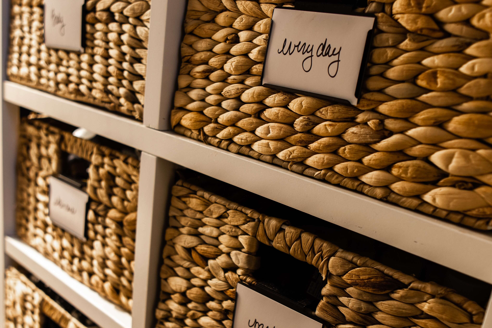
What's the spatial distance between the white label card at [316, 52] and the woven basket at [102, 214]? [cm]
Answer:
44.6
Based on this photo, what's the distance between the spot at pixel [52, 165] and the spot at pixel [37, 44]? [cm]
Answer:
20.8
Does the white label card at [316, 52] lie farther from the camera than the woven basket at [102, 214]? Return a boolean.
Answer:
false
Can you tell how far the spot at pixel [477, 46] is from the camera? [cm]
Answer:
49.1
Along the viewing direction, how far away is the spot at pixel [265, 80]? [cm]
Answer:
59.9
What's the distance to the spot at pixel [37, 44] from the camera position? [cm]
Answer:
86.1
